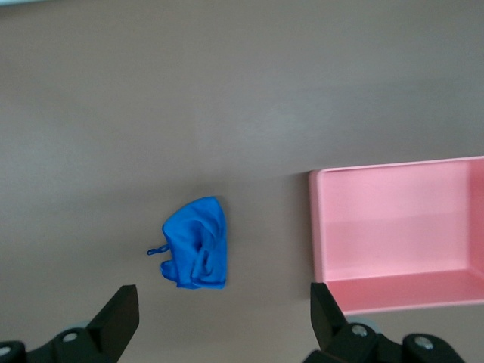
1. What depth does the camera see the bright blue cloth wad at (195,231) at? No need to be exact. Spell it out.
fifty-four centimetres
2. Tell me the sideways offset of the bright blue cloth wad at (195,231) relative to the end effector. No need to be exact. Spell it out.
left eight centimetres
